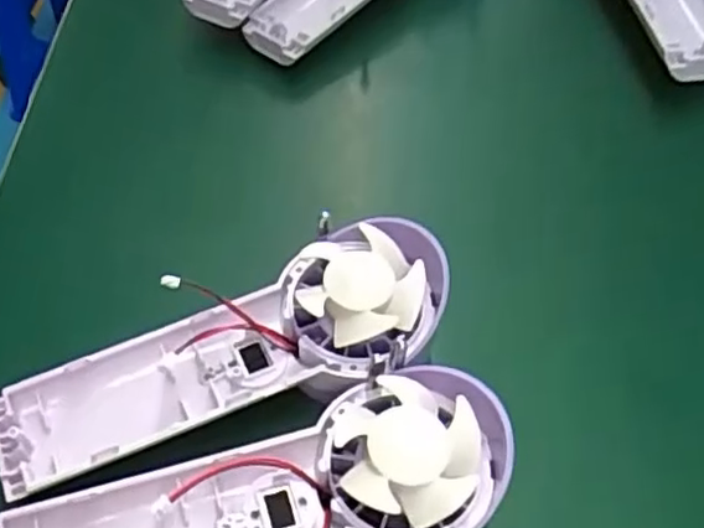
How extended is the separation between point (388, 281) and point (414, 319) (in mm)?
17

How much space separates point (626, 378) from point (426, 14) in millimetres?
287

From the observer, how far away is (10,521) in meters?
0.259

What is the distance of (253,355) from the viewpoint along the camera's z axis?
0.315m

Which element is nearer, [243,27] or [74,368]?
[74,368]

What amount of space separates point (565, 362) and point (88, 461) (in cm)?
41.1

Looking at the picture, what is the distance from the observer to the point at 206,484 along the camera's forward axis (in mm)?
272

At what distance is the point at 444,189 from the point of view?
1.831ft

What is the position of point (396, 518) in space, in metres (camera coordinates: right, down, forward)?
(0.014, 0.083, 0.264)

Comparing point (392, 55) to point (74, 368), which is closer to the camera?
point (74, 368)

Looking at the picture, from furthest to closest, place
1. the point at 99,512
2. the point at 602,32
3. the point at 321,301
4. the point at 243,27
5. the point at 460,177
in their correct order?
the point at 460,177 > the point at 602,32 > the point at 243,27 > the point at 321,301 > the point at 99,512

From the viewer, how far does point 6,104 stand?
53.59 inches

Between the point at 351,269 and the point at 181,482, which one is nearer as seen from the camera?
the point at 181,482

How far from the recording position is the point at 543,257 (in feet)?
1.912

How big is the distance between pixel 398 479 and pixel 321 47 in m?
0.257

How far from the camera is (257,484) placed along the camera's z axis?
0.278m

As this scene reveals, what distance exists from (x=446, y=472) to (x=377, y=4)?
11.55 inches

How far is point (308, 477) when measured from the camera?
0.917 ft

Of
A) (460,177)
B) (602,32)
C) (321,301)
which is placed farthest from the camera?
(460,177)

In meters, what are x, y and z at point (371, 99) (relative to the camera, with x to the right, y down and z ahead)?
(0.011, -0.099, 0.482)

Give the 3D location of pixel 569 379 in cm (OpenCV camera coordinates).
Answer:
(15.7, 8.4, 60.1)

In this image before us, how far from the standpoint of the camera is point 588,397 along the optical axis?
590 millimetres

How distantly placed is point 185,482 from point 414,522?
78 mm
